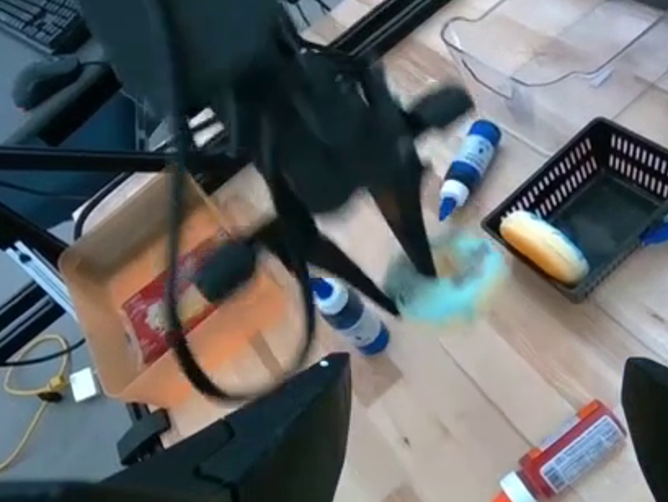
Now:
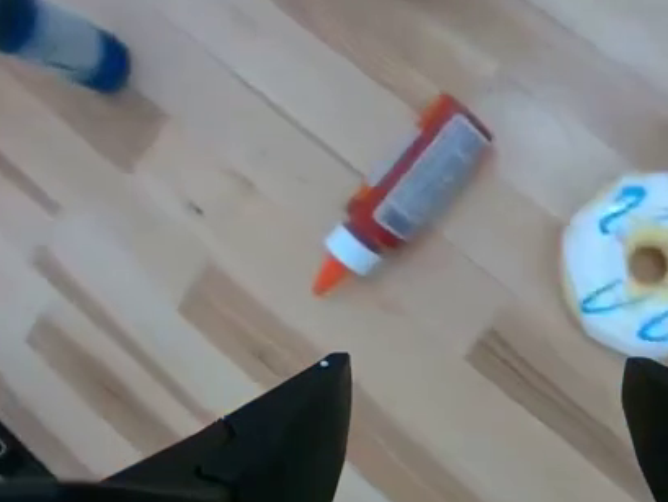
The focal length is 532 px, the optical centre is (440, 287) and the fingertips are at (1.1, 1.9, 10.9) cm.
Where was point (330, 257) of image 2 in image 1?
[501, 494]
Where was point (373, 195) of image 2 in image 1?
[542, 456]
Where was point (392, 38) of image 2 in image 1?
[562, 358]
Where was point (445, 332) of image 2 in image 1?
out of view
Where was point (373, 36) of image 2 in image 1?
[550, 355]
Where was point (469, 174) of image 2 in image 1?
[608, 455]
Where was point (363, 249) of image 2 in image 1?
[527, 493]
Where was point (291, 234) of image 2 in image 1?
[470, 473]
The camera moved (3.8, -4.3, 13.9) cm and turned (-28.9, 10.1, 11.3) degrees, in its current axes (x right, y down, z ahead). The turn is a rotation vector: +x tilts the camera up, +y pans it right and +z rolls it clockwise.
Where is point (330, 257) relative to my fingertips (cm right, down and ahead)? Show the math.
In image 1: (501, 494)
Lens distortion: small
Without the rotation = (501, 494) rotated by (28.9, -10.1, -11.3) degrees = (416, 210)
Disparity in x = 416 - 330 = 86 px
Pixels from centre = 416 - 440 = -24 px
Depth = (focal length · move right - pixels from centre · move ahead) / disparity = (532 · 3.8 - (-24) · 13.9) / 86 = (2021.6 - (-333.6)) / 86 = 2355.2 / 86 = 27.4 cm
Right of the camera = (x - centre x) · depth / focal length = (330 - 440) · 27.4 / 532 = -5.7 cm
Down from the camera = (y - centre y) · depth / focal length = (257 - 287) · 27.4 / 532 = -1.5 cm
From the fingertips = (right, down, depth) - fingertips = (-5.7, -1.5, 27.4) - (1.1, 1.9, 10.9) = (-6.8, -3.4, 16.5) cm
Would the fingertips close on that exact spot? no
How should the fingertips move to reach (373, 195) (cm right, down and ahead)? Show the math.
In image 1: (542, 456)
Lens distortion: small
Without the rotation = (542, 456) rotated by (28.9, -10.1, -11.3) degrees = (448, 168)
Disparity in x = 448 - 373 = 75 px
Pixels from centre = 448 - 440 = 8 px
Depth = (focal length · move right - pixels from centre · move ahead) / disparity = (532 · 3.8 - 8 · 13.9) / 75 = (2021.6 - 111.2) / 75 = 1910.4 / 75 = 25.5 cm
Right of the camera = (x - centre x) · depth / focal length = (373 - 440) · 25.5 / 532 = -3.2 cm
Down from the camera = (y - centre y) · depth / focal length = (195 - 287) · 25.5 / 532 = -4.4 cm
From the fingertips = (right, down, depth) - fingertips = (-3.2, -4.4, 25.5) - (1.1, 1.9, 10.9) = (-4.3, -6.3, 14.6) cm
Would the fingertips close on that exact spot? no
